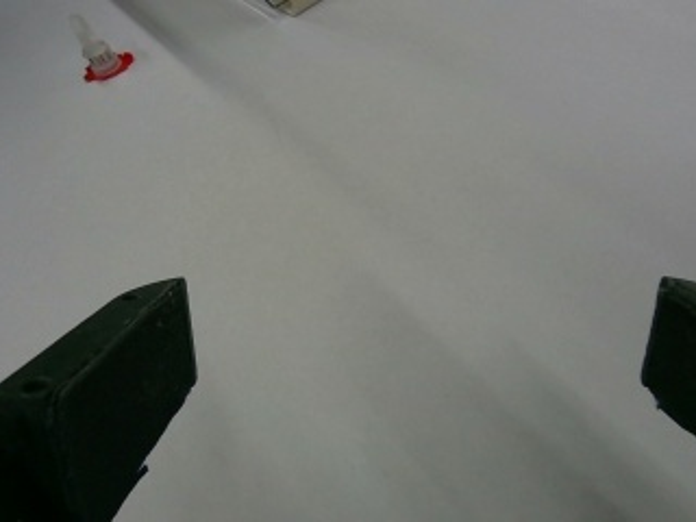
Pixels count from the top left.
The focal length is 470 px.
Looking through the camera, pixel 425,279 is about 15.6 cm away.
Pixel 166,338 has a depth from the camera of 8.3 cm.
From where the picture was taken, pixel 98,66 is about 26.8 cm away.
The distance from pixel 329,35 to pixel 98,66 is 13.0 cm.
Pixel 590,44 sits 20.4 cm from the camera.
